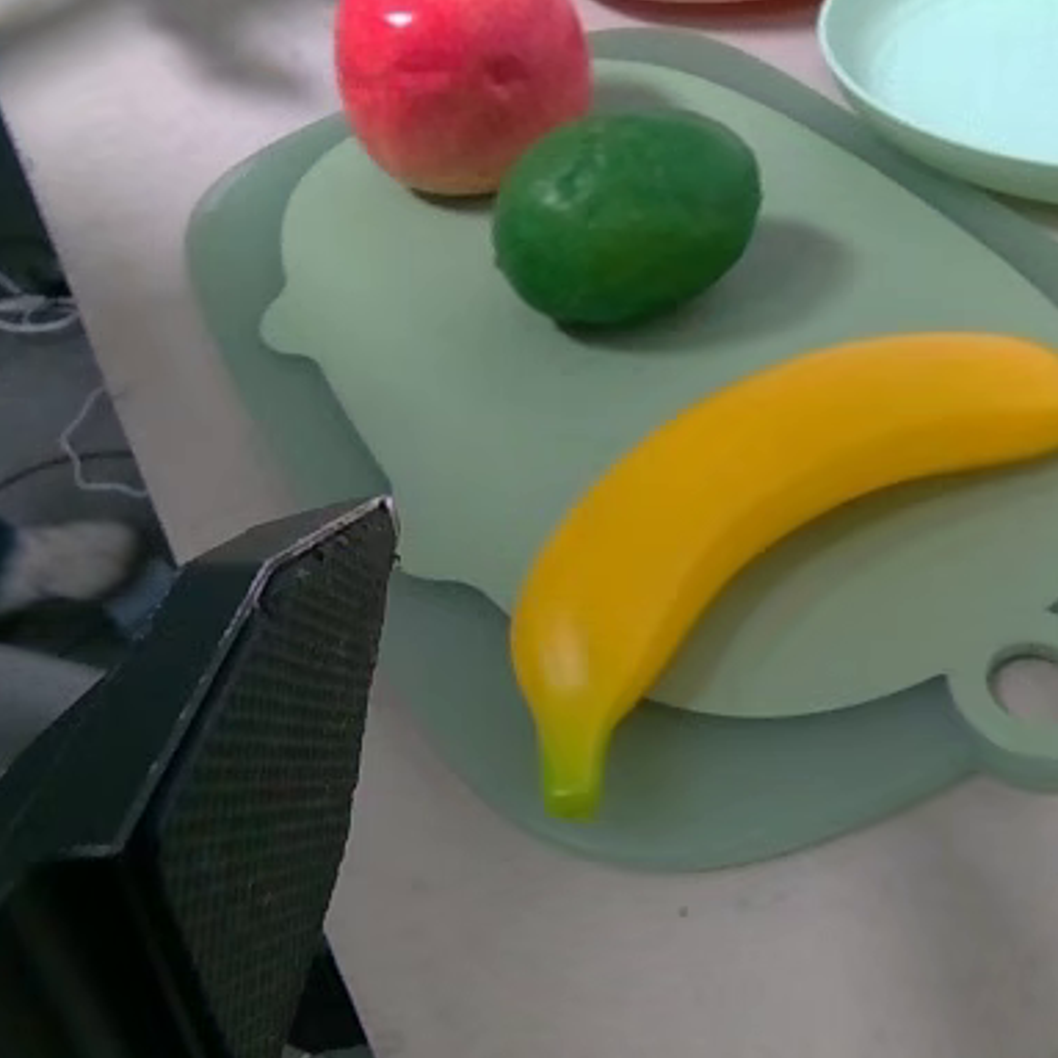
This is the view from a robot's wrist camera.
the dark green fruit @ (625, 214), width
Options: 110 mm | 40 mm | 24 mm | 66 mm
66 mm
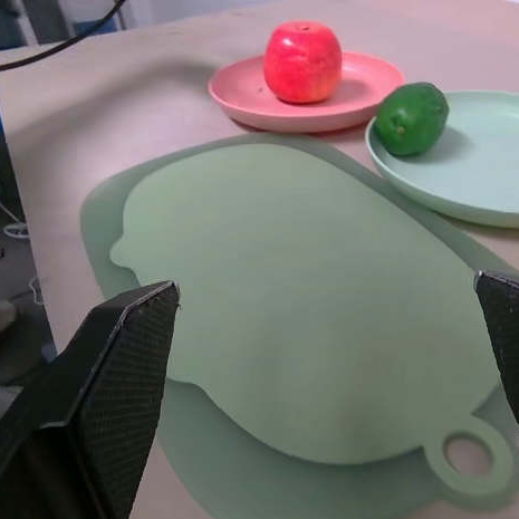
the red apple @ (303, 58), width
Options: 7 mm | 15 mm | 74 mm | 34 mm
74 mm
